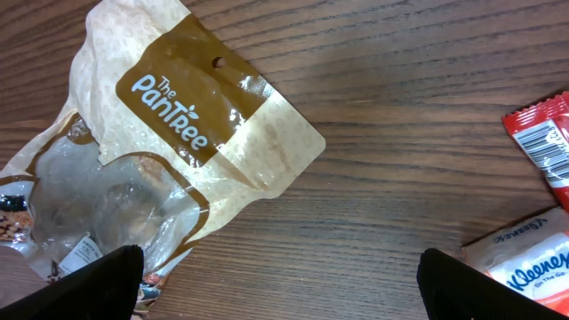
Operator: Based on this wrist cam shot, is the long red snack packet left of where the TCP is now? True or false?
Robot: False
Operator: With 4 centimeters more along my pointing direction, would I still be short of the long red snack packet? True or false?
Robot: True
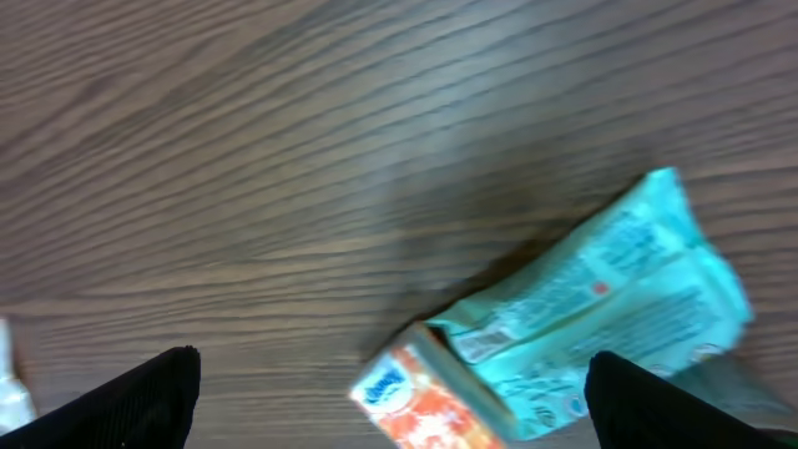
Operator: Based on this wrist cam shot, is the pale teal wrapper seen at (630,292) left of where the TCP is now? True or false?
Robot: False
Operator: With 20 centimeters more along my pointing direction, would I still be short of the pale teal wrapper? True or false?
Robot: False
